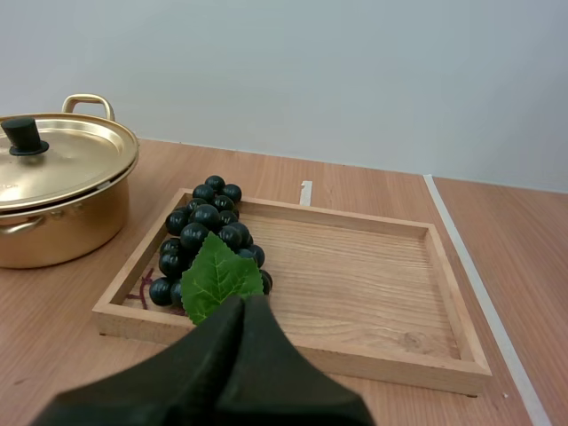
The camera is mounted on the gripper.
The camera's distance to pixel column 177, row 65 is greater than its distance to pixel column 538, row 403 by 8.1 inches.
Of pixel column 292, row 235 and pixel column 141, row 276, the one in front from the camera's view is pixel column 141, row 276.
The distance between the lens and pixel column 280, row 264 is 11.9 inches.
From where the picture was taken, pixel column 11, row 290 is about 10.4 inches away.
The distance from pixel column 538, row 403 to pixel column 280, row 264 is 8.1 inches.
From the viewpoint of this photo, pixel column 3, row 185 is 9.9 inches away.
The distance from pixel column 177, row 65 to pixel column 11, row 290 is 12.2 inches.
